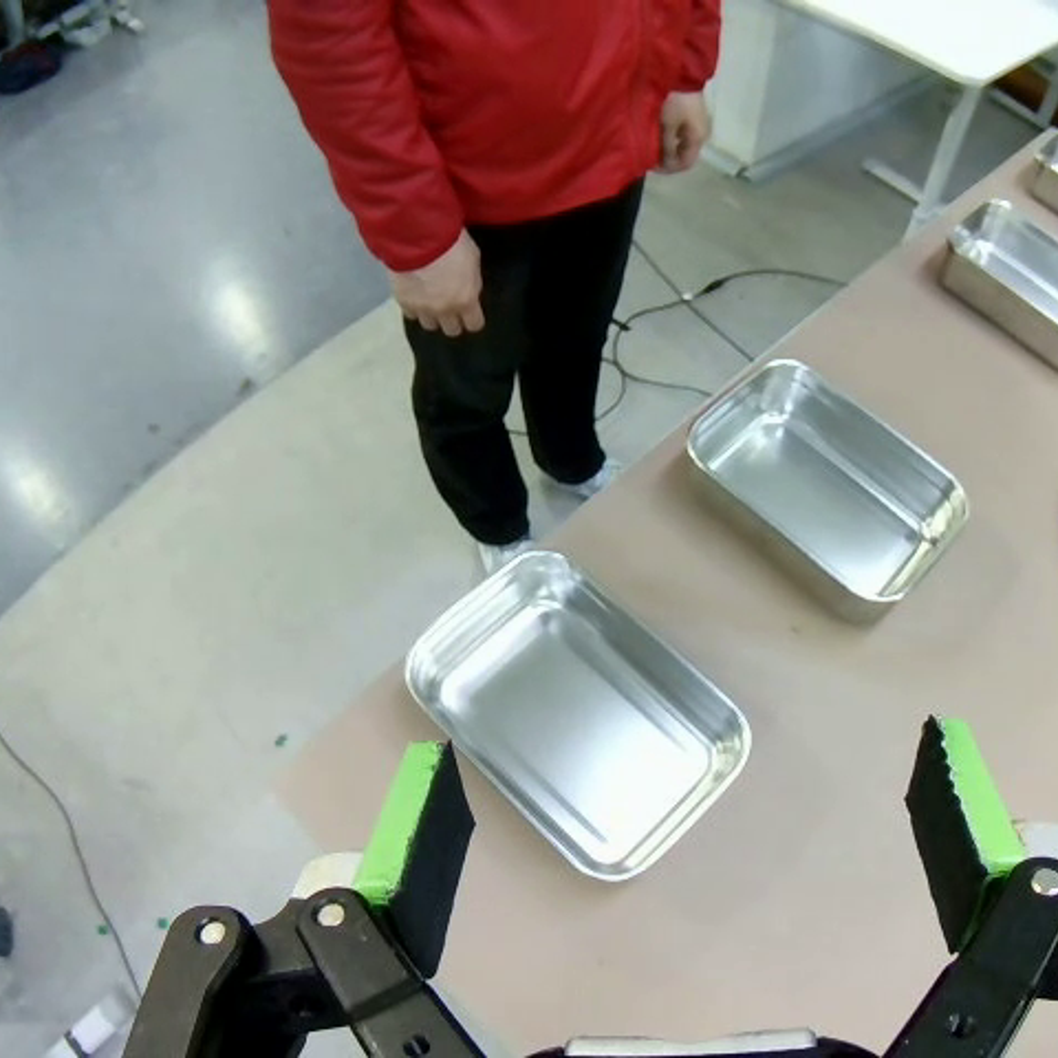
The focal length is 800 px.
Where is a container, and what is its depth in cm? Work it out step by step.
Location: (827, 486)
Edge pixels: (726, 394), (925, 572)
Size in the image = √((925 - 726)² + (572 - 394)²) = 267 px
Actual size ≈ 19.0 cm
Distance from the camera = focal length · actual size / size in the image = 800 · 19.0 / 267 = 56.9 cm
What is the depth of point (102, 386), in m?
1.715
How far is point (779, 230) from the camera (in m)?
2.044
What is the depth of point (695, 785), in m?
0.470
